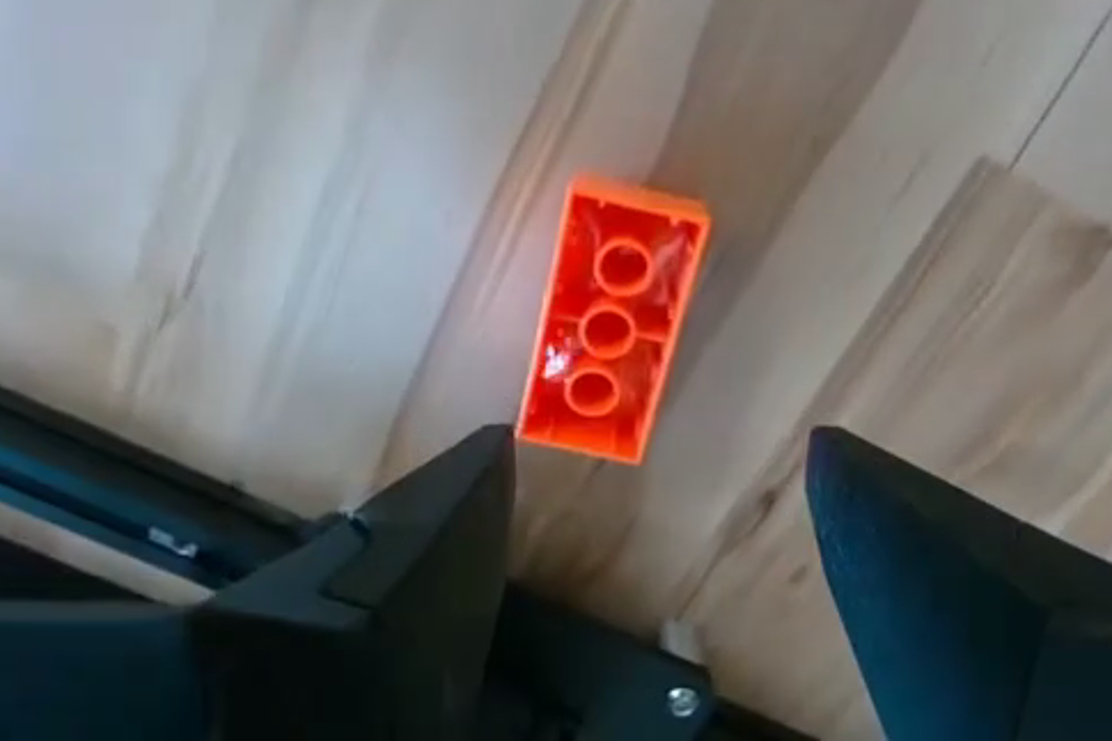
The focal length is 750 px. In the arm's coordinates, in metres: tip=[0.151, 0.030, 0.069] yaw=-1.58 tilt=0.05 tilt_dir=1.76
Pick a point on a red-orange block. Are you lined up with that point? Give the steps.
Red-orange block: pixel (613, 324)
Going straight down, the gripper lands at: (664, 315)
Gap right in the image ≈ -0.012 m
Gap up in the image ≈ -0.003 m
Image right, in the arm's axes = (cos(yaw), sin(yaw)) = (cos(-1.58), sin(-1.58)) = (-0.009, -1.000)
Image up, in the arm's axes = (-sin(yaw), cos(yaw)) = (1.000, -0.009)
Move = gap right × image right + gap up × image up = -0.012 × (-0.009, -1.000) + (-0.003) × (1.000, -0.009) = (-0.003, 0.012) m
Target = tip + move = (0.151, 0.030) + (-0.003, 0.012) = (0.148, 0.042) m
Length of the move = √((-0.003)² + 0.012²) = 0.012 m
Lined up (within 0.02 m)? 0.012 < 0.02, so yes
